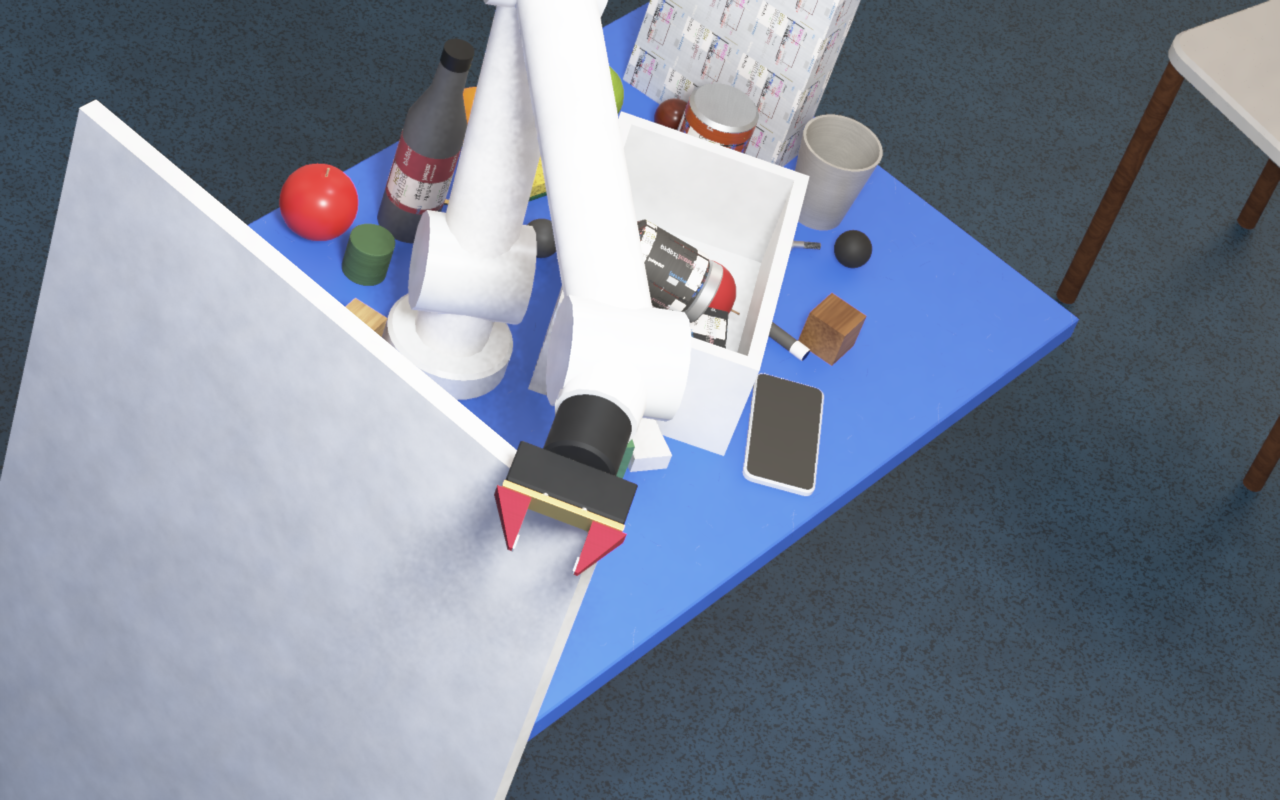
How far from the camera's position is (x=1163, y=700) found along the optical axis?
449.5cm

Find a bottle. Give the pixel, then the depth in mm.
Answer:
(428,146), 3501 mm

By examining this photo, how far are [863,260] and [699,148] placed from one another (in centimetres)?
22.5

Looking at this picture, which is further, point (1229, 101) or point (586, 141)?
point (1229, 101)

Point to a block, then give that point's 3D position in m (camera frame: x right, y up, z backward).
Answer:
[649,448], at (0.009, -0.046, -3.450)

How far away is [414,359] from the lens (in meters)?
3.430

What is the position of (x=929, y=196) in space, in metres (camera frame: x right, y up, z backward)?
(0.405, 0.284, -5.057)

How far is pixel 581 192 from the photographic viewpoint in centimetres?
310.8

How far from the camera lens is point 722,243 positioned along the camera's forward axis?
3700mm

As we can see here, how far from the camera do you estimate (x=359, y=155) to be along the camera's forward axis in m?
4.798

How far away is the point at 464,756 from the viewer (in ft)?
10.563

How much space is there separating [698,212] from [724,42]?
0.643 feet

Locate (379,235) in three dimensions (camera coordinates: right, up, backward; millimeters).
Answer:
(-254, 160, -3522)

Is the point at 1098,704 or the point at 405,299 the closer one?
the point at 405,299

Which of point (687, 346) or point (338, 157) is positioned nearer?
point (687, 346)

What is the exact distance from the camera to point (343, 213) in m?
3.518

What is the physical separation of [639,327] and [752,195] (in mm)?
637

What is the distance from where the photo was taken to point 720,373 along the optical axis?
135.06 inches

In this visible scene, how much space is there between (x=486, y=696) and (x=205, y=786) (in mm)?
464
